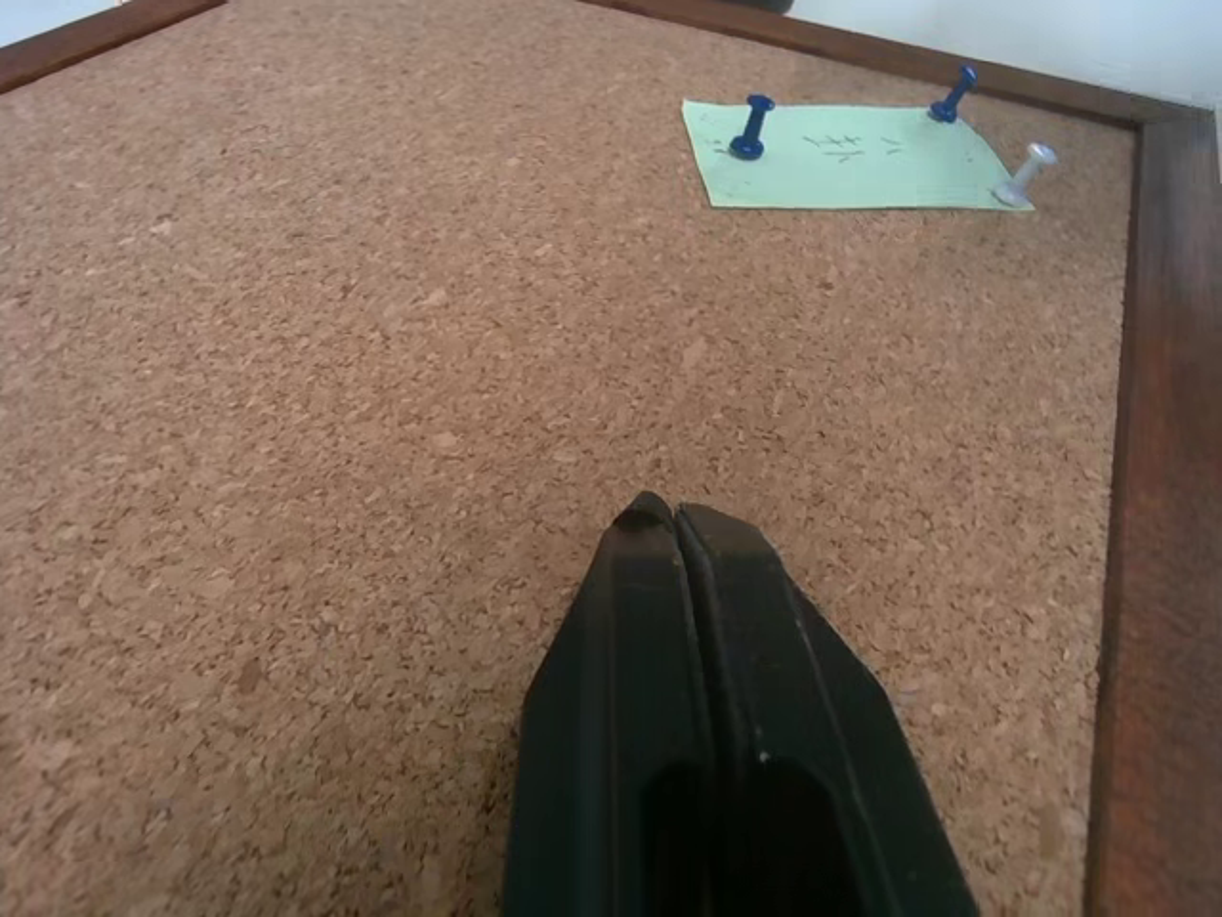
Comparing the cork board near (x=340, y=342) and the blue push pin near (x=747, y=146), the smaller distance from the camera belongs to the cork board.
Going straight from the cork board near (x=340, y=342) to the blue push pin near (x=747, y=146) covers 108 mm.
